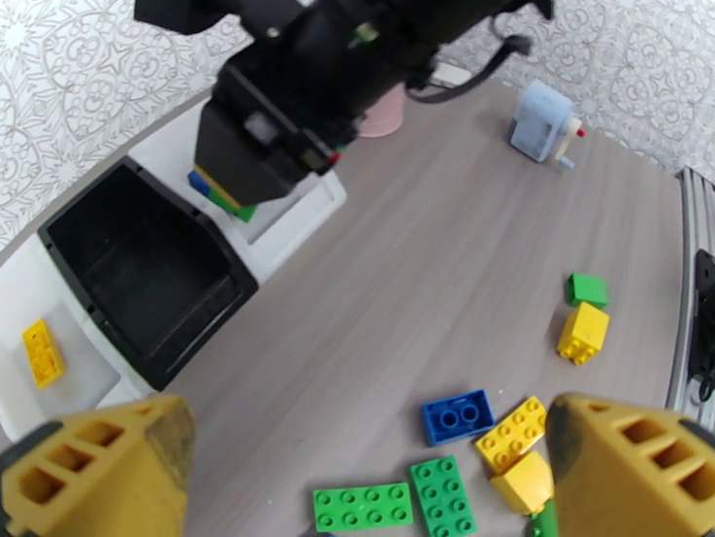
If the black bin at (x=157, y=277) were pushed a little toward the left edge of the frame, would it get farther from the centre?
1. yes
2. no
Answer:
1
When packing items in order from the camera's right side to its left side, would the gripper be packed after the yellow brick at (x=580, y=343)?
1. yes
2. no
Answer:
1
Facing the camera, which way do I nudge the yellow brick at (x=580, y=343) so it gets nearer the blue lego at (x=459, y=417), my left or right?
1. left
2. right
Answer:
2
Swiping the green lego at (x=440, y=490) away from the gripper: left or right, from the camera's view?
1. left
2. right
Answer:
2
